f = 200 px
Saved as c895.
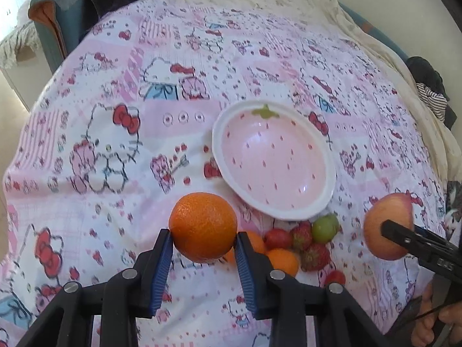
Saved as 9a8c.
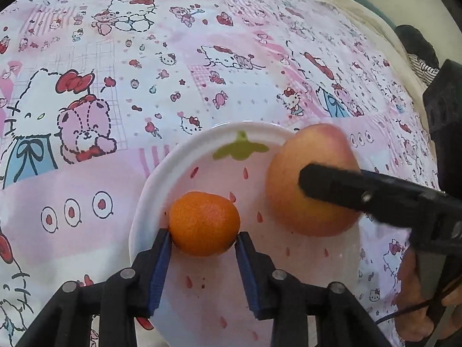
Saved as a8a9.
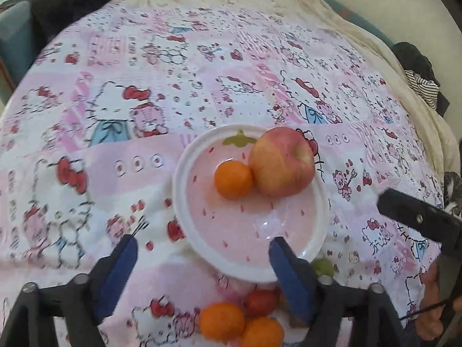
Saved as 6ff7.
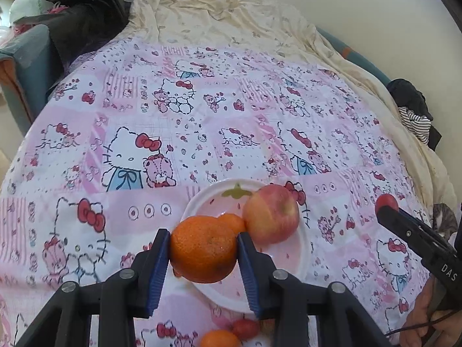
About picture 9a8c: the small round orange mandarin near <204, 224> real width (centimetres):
4.2
